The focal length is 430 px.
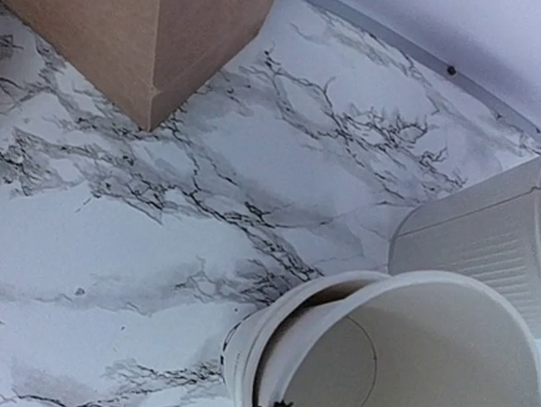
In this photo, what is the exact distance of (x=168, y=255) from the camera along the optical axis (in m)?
0.26

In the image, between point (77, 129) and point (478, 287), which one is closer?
point (478, 287)

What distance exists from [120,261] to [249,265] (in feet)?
0.27

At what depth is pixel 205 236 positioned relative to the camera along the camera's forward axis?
26.8 cm

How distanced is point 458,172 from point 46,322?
0.33 metres

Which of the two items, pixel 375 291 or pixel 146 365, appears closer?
pixel 375 291

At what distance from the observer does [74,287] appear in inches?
9.28

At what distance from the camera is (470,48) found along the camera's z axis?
36.3 centimetres

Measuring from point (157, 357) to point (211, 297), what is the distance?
0.05m

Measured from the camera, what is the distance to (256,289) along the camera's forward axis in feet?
0.88

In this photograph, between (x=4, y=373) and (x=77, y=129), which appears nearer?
(x=4, y=373)

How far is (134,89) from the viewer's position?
9.03 inches

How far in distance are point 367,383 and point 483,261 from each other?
9.7 centimetres

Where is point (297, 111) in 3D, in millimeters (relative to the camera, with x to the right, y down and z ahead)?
(20, -67, 310)

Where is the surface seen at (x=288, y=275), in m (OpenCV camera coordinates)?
(0.012, 0.047, 0.277)

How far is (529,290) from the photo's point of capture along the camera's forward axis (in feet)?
0.60

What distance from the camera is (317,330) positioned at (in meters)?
0.09

